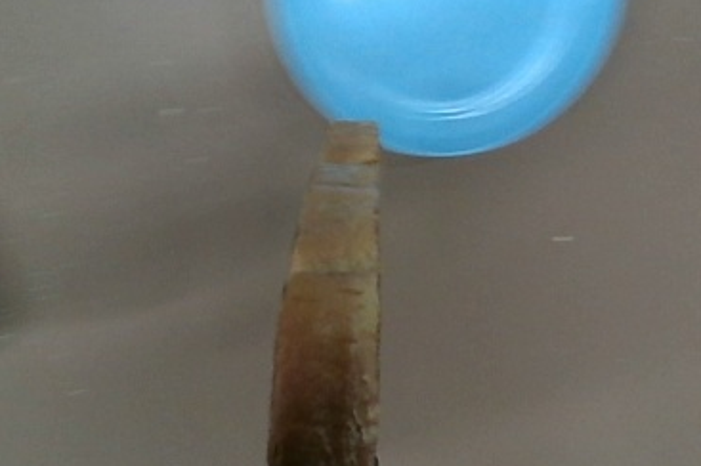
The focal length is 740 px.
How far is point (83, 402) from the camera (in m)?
0.521
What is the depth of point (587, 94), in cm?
47.6
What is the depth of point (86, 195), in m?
0.467
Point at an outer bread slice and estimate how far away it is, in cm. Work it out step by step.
Location: (323, 375)
Edges: (280, 323), (377, 330)
Size in the image = sqrt((377 - 280)^2 + (330 - 323)^2) = 97 px
True size ≈ 1.8 cm
Distance = focal length * true size / size in the image = 740 * 1.8 / 97 = 13.7 cm
